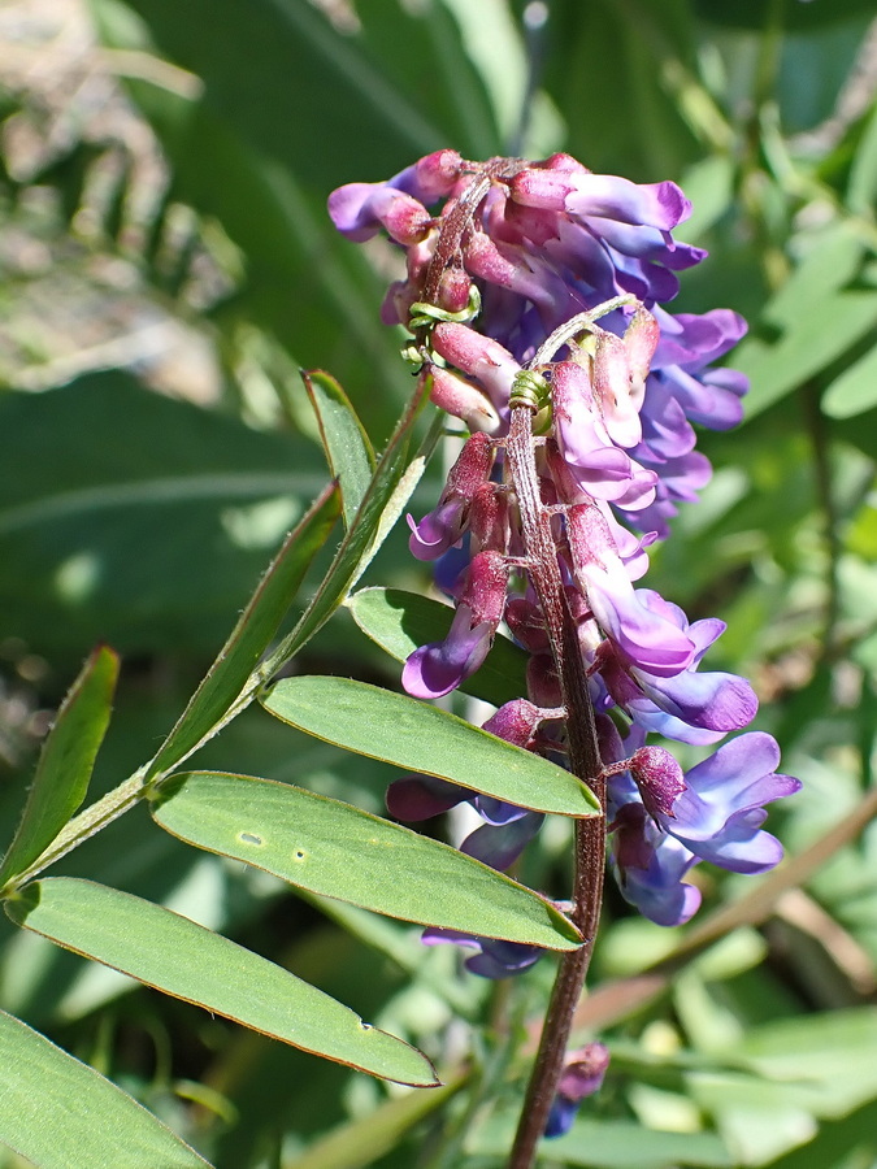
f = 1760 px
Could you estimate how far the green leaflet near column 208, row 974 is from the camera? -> 10.2 cm
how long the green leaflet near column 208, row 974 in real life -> 2.6 cm
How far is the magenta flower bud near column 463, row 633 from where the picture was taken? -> 10.4 cm
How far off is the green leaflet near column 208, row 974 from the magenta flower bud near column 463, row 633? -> 2.5 cm
